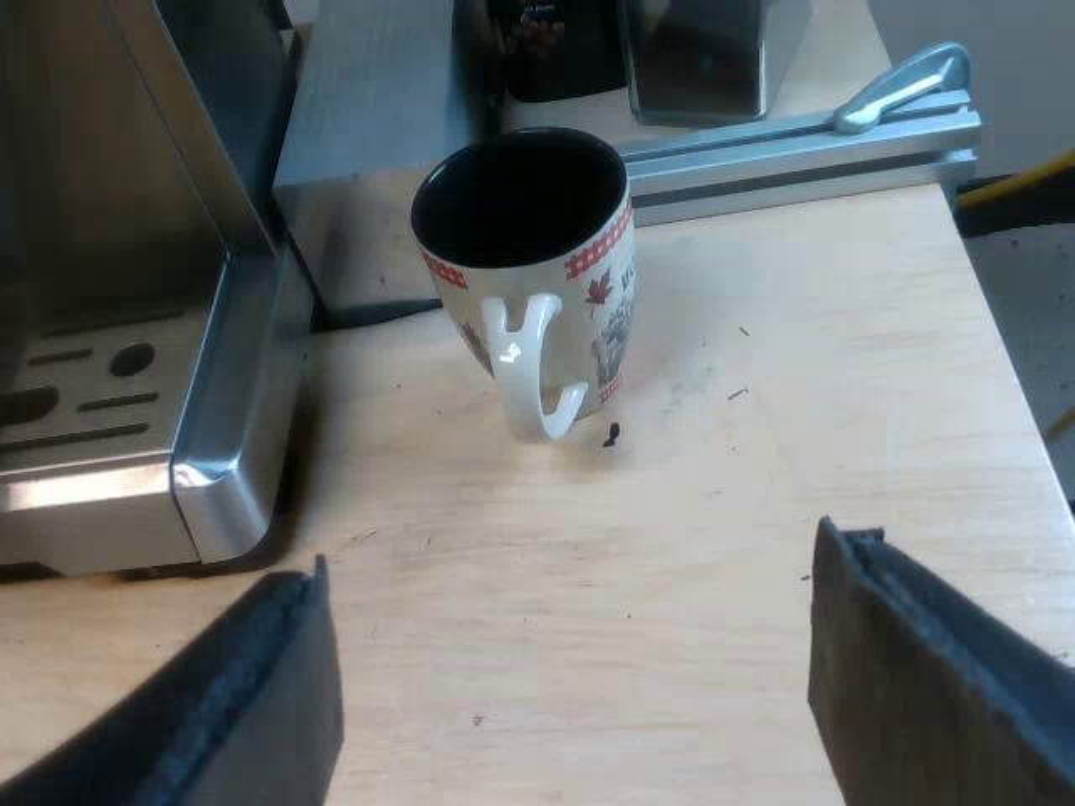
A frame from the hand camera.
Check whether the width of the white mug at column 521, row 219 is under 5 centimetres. no
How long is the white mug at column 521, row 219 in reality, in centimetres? I'd put the white mug at column 521, row 219 at 11 centimetres.
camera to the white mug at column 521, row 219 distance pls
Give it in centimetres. Looks like 42 centimetres.
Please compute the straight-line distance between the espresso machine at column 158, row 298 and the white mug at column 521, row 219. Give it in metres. I'd say 0.16 metres.
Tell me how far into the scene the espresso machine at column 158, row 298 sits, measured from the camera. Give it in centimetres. About 45 centimetres from the camera.
